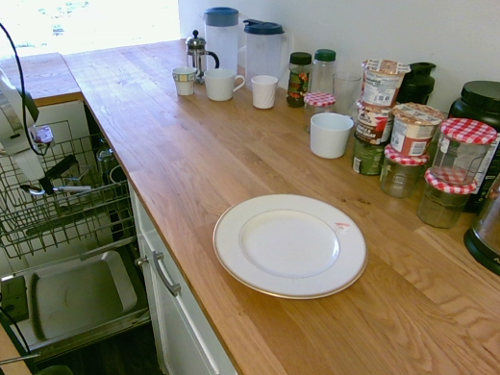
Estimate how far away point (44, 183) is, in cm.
100.0
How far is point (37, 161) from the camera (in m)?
0.88
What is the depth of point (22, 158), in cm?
86.6
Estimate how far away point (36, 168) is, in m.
0.89
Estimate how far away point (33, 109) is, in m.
0.81
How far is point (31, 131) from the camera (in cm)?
89.4
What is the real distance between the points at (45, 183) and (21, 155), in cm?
15.2
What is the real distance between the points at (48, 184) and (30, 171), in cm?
13.1
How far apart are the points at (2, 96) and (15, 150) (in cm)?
13.6
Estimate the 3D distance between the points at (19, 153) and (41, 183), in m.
0.15
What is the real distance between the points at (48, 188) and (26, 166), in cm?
15.5
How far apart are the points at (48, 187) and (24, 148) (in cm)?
18.2
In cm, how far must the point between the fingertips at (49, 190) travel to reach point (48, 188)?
1.6
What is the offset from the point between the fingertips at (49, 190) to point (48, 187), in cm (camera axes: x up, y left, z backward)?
0.8, -0.5, 1.6
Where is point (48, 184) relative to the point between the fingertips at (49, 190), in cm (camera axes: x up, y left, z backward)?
1.9, -0.9, 2.3
